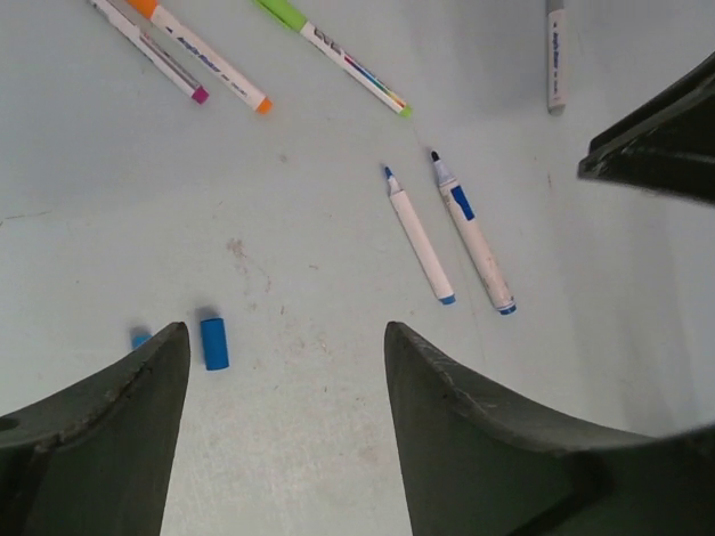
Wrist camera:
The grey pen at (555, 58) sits 41.4 cm from the gripper's fingertips.
